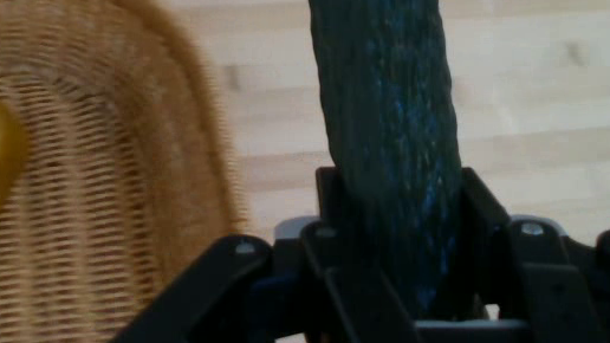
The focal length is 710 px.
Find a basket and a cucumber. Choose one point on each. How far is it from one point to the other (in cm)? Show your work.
Basket: pixel (66, 193), depth ≈ 42.5 cm
Cucumber: pixel (378, 38), depth ≈ 15.2 cm
Difference in the image plane ≈ 16.0 cm
Depth difference = 42.5 - 15.2 = 27.3 cm
Total distance = sqrt(difference in the image plane^2 + depth difference^2) = sqrt(16.0^2 + 27.3^2) = 31.6 cm
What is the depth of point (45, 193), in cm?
42.4
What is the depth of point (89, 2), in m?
0.443
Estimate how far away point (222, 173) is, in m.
0.373
